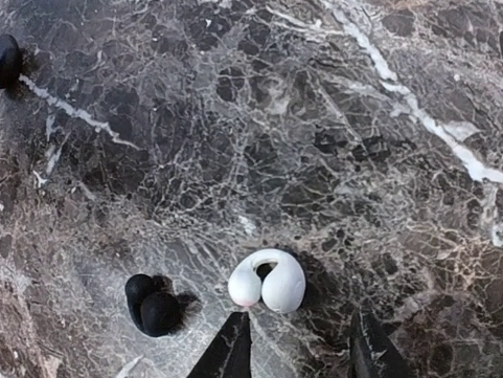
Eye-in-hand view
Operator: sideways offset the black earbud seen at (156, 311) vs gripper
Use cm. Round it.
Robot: left by 5 cm
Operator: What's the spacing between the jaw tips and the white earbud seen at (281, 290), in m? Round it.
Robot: 0.02 m
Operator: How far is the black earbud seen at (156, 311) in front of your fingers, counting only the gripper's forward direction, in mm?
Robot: 15 mm
